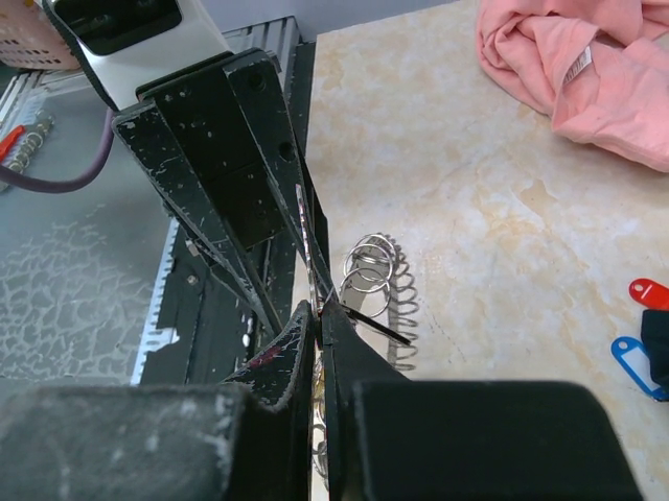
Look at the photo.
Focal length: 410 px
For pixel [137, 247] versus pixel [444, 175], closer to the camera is pixel [444, 175].
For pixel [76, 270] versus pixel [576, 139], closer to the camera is pixel [576, 139].
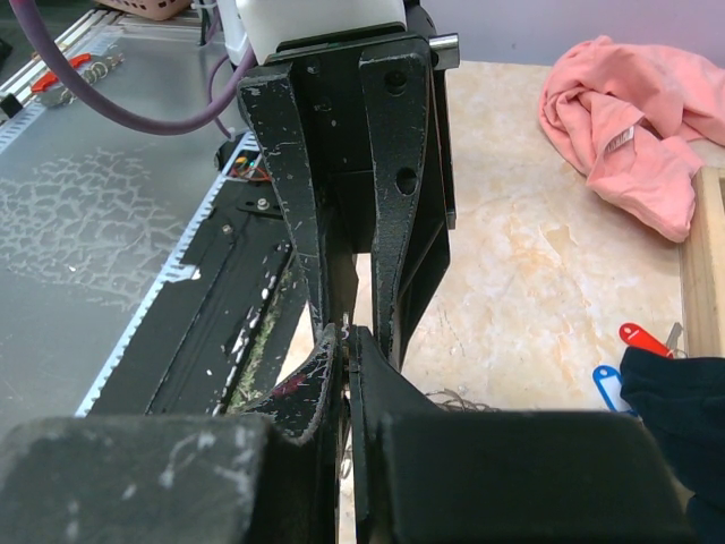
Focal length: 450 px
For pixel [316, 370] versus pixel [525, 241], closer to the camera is pixel [316, 370].
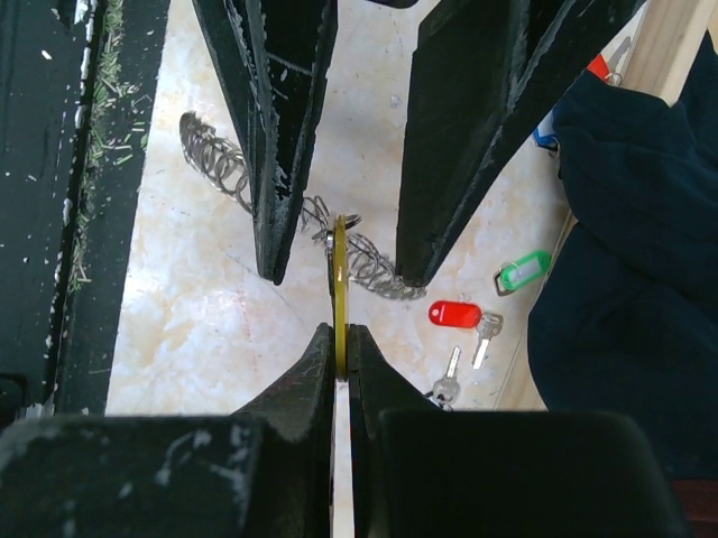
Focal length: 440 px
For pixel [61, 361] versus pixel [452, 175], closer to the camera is pixel [452, 175].
